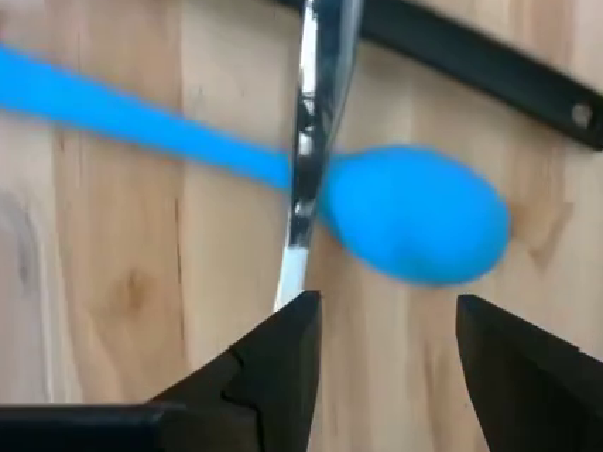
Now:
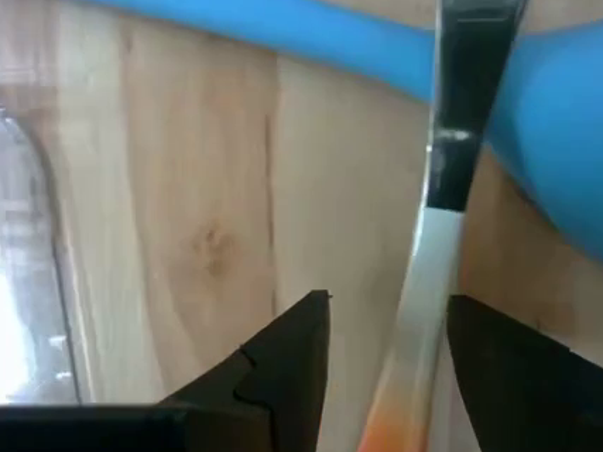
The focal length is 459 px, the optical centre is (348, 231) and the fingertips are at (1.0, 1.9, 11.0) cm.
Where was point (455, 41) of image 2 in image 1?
[296, 160]
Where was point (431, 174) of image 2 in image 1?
[291, 229]
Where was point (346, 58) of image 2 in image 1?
[235, 166]
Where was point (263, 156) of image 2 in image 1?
[174, 227]
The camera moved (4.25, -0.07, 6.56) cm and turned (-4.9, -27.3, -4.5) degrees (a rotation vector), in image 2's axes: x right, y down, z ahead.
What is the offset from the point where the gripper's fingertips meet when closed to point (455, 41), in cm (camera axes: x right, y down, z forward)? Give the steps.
In image 1: (296, 160)
Lens distortion: small
Corrected for the turn = (296, 160) rotated by (4.9, 27.3, 4.5) degrees = (532, 117)
Disparity in x = 532 - 455 = 77 px
Pixels from centre = 532 - 348 = 184 px
Depth = (focal length * move right - pixels from centre * move ahead) / disparity = (459 * 4.25 - 184 * 6.56) / 77 = (1950.75 - 1207.04) / 77 = 743.71 / 77 = 9.7 cm
Right of the camera = (x - centre x) * depth / focal length = (455 - 348) * 9.7 / 459 = 2.3 cm
Down from the camera = (y - centre y) * depth / focal length = (41 - 231) * 9.7 / 459 = -4.0 cm
Offset = (right, down, depth) - fingertips = (2.3, -4.0, 9.7) - (1.0, 1.9, 11.0) = (1.3, -5.9, -1.3) cm
Between the fingers? no
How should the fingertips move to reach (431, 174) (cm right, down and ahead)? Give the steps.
In image 1: (291, 229)
Lens distortion: small
Corrected for the turn = (291, 229) rotated by (4.9, 27.3, 4.5) degrees = (519, 192)
Disparity in x = 519 - 431 = 88 px
Pixels from centre = 519 - 348 = 171 px
Depth = (focal length * move right - pixels from centre * move ahead) / disparity = (459 * 4.25 - 171 * 6.56) / 88 = (1950.75 - 1121.76) / 88 = 828.99 / 88 = 9.4 cm
Right of the camera = (x - centre x) * depth / focal length = (431 - 348) * 9.4 / 459 = 1.7 cm
Down from the camera = (y - centre y) * depth / focal length = (174 - 231) * 9.4 / 459 = -1.2 cm
Offset = (right, down, depth) - fingertips = (1.7, -1.2, 9.4) - (1.0, 1.9, 11.0) = (0.7, -3.1, -1.6) cm
Between the fingers? no
